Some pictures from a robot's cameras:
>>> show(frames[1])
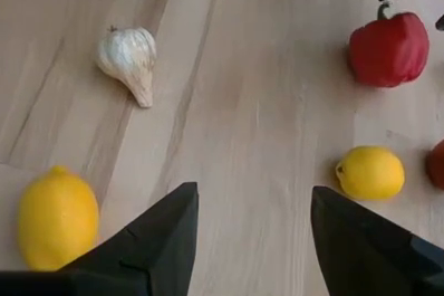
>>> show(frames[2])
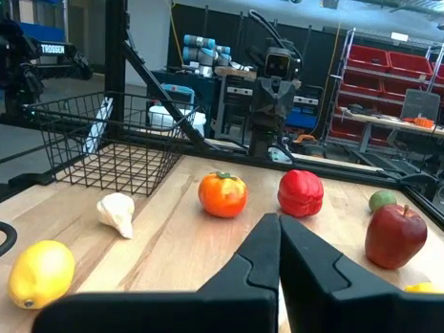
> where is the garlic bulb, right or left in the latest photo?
left
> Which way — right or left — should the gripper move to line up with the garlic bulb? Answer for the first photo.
left
